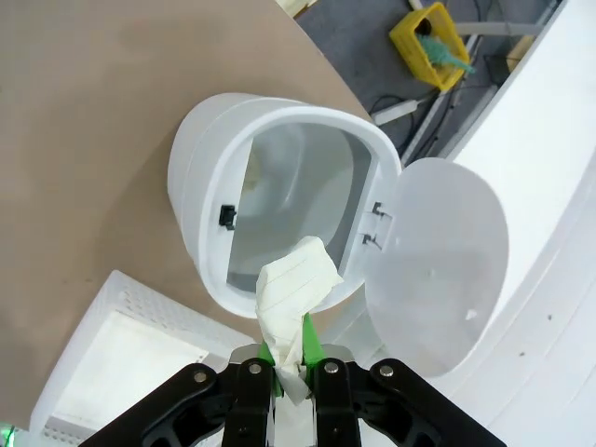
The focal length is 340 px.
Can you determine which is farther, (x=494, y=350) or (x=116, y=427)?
(x=494, y=350)

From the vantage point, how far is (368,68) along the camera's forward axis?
4.311ft

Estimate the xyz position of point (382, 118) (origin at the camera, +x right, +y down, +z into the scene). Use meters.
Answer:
(0.369, -0.505, 1.414)

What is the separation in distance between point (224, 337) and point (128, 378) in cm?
13.4

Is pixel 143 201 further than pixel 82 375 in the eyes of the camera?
No

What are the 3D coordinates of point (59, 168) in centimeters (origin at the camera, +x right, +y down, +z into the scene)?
(-19.6, -5.3, 22.4)

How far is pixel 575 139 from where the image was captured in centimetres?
67.0

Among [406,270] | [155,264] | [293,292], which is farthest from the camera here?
[155,264]

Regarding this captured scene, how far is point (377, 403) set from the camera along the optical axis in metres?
0.092

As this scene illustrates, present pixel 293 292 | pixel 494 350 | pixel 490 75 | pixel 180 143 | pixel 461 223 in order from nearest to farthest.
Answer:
pixel 293 292, pixel 461 223, pixel 180 143, pixel 494 350, pixel 490 75

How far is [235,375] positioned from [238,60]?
253mm

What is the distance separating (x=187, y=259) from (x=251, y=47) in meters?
0.206

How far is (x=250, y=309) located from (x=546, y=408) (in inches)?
48.20

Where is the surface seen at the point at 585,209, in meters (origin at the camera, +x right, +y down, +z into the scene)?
(1.250, -0.103, 1.094)

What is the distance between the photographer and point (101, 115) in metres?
0.226

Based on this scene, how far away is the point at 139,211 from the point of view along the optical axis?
0.901 feet

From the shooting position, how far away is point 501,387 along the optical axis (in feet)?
3.271

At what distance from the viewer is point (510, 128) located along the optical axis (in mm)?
489

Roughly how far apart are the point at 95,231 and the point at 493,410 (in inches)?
51.61

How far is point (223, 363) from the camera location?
0.389 m

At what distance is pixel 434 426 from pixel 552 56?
0.757 metres

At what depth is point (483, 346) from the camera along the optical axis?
1.109 metres

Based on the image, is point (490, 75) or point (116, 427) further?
point (490, 75)
